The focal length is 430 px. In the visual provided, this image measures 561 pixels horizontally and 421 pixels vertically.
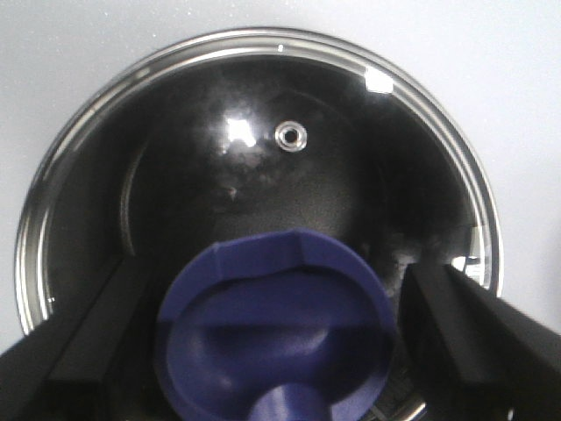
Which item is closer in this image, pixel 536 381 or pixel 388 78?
pixel 536 381

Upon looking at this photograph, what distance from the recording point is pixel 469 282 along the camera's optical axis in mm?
94

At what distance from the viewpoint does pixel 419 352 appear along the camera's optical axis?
0.092m

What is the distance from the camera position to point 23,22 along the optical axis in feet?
0.687

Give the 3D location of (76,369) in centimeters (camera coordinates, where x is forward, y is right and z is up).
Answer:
(7.0, -3.3, -2.9)

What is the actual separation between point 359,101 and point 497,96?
0.431 ft

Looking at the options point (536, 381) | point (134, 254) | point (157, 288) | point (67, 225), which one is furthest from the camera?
point (134, 254)

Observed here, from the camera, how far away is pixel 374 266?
238 mm

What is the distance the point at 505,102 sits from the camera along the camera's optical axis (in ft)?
0.812

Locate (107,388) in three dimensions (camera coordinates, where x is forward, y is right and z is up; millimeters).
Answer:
(72, -29, -33)

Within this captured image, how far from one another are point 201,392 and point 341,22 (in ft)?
0.647

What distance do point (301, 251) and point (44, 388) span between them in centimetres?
5.4

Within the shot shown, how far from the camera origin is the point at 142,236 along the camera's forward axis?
0.235m

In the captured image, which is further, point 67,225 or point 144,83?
point 67,225

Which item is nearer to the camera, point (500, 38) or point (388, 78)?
point (388, 78)

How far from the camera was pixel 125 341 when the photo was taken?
0.262 ft

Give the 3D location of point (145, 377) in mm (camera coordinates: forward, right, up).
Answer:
(92, -29, -40)

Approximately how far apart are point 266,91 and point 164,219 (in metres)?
0.088

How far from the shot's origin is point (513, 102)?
0.248m

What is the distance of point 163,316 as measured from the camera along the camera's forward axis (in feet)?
0.314

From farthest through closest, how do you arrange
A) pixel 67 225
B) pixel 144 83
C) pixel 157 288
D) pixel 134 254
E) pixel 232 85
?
pixel 134 254, pixel 232 85, pixel 67 225, pixel 144 83, pixel 157 288

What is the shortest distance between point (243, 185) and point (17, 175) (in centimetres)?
11.6

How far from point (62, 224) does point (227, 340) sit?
0.301 ft
